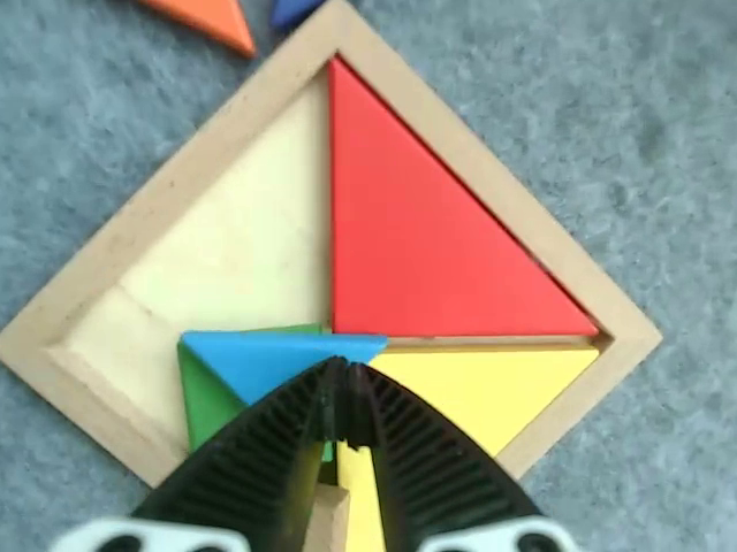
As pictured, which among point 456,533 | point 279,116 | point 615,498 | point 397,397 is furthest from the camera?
point 615,498

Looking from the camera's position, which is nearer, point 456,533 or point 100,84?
point 456,533

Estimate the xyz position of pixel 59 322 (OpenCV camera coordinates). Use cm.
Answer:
(-7.6, 1.1, 12.3)

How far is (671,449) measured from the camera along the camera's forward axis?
0.148 meters

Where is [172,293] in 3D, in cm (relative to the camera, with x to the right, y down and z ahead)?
(-5.3, 0.4, 13.1)

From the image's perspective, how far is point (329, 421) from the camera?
108 mm

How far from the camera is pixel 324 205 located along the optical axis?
0.131 m

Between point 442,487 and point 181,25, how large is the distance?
119 millimetres

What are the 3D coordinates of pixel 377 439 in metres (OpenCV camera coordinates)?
(-0.001, 0.031, 0.098)

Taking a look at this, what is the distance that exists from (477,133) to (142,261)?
0.090 metres

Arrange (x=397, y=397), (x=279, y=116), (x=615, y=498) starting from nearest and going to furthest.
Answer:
(x=397, y=397) → (x=279, y=116) → (x=615, y=498)

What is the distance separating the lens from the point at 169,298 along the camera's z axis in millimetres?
131

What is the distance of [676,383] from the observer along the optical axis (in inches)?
5.75

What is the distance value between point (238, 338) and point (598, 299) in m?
0.090

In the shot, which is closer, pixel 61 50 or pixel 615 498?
pixel 61 50

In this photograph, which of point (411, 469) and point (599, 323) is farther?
point (599, 323)

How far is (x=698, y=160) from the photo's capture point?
5.47 inches

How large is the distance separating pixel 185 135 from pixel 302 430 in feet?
0.259

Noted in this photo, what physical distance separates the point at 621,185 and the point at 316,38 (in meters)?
0.086

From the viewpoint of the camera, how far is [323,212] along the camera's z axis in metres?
0.131

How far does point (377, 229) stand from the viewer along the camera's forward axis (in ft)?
0.410

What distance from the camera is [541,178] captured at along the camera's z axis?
137 millimetres

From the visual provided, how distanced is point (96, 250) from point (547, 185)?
0.370 feet
